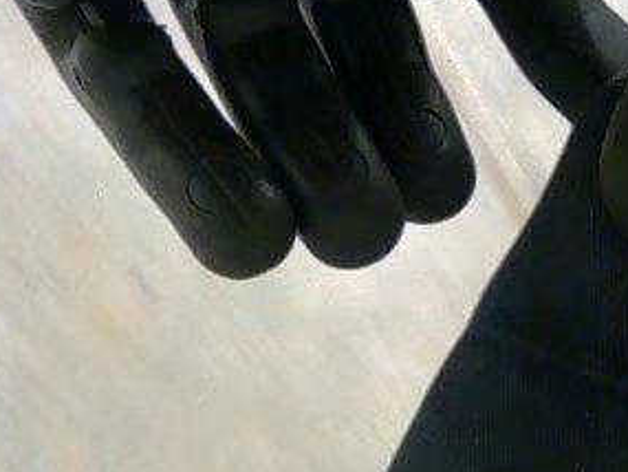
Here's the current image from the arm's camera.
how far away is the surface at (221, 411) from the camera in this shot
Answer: 411 millimeters.
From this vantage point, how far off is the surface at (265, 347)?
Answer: 419 millimeters.
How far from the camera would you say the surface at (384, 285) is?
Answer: 421 millimeters.
